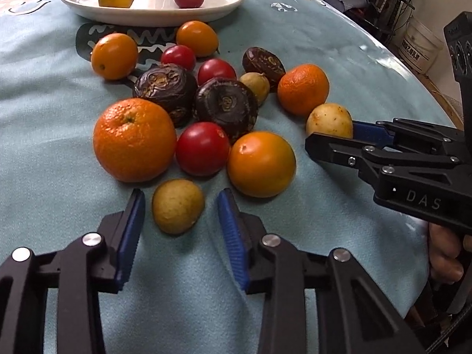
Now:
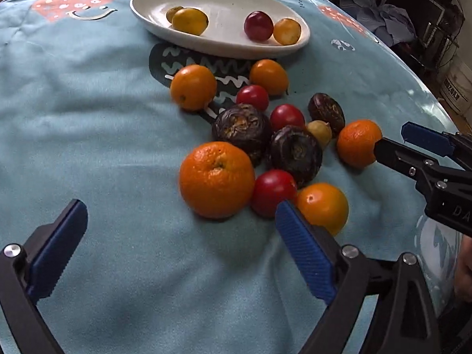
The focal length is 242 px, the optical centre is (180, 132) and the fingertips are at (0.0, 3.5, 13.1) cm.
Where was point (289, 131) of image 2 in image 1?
[214, 82]
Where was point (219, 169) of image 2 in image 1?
[127, 123]
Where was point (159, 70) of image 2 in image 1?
[86, 48]
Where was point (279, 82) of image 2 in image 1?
[207, 41]
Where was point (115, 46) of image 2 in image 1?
[44, 33]
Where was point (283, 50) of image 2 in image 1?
[212, 11]
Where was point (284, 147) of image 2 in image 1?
[209, 99]
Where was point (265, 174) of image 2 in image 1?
[189, 127]
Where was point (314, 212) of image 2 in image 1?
[250, 163]
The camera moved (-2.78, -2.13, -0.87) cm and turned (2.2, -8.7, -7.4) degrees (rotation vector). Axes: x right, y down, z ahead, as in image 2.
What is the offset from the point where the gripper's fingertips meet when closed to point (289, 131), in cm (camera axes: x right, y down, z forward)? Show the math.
Same point in image 1: (214, 82)
Lens distortion: small
Without the rotation = (214, 82) rotated by (-2.2, 8.7, 7.4) degrees = (258, 97)
Disparity in y = 97 − 131 = -34 px
Pixels from centre = 97 − 132 = -35 px
Depth = (focal length × move down − pixels from centre × move ahead) / disparity = (242 × (-2.13) − (-35) × (-0.87)) / (-34) = (-515.46 − 30.45) / (-34) = -545.91 / (-34) = 16.1 cm
Right of the camera ≈ 7.7 cm
Down from the camera ≈ -0.1 cm
Offset = (right, down, depth) − fingertips = (7.7, -0.1, 16.1) − (0.0, 3.5, 13.1) = (7.7, -3.6, 3.0) cm
Between the fingers? no
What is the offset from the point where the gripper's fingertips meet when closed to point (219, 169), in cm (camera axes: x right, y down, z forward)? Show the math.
Same point in image 1: (127, 123)
Lens distortion: small
Without the rotation = (127, 123) rotated by (-2.2, 8.7, 7.4) degrees = (165, 128)
Disparity in x = 165 − 219 = -54 px
Pixels from centre = 165 − 180 = -15 px
Depth = (focal length × move right − pixels from centre × move ahead) / disparity = (242 × (-2.78) − (-15) × (-0.87)) / (-54) = (-672.76 − 13.05) / (-54) = -685.81 / (-54) = 12.7 cm
Right of the camera = (x − centre x) × depth / focal length = (219 − 180) × 12.7 / 242 = 2.0 cm
Down from the camera = (y − centre y) × depth / focal length = (169 − 132) × 12.7 / 242 = 1.9 cm
Offset = (right, down, depth) − fingertips = (2.0, 1.9, 12.7) − (0.0, 3.5, 13.1) = (2.0, -1.6, -0.4) cm
Between the fingers? maybe
